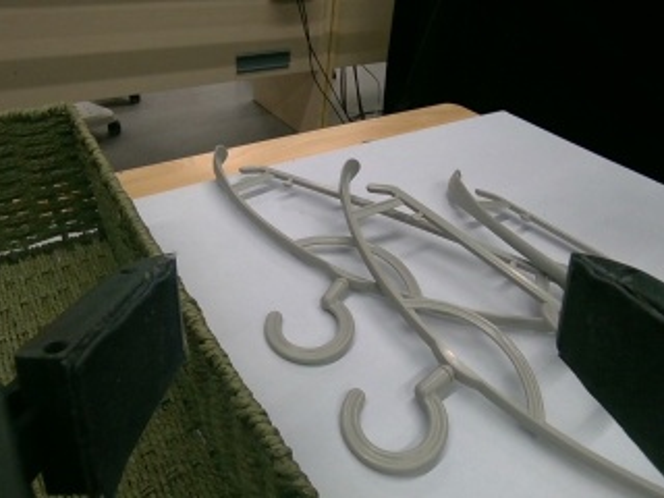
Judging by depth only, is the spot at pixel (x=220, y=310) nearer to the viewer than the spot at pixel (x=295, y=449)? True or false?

False.

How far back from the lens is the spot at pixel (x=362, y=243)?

~376 mm.

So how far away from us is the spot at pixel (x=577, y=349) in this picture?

~88 mm.

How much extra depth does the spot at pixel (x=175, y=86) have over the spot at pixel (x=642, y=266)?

~986 mm.

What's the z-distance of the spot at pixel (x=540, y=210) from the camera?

~494 mm.

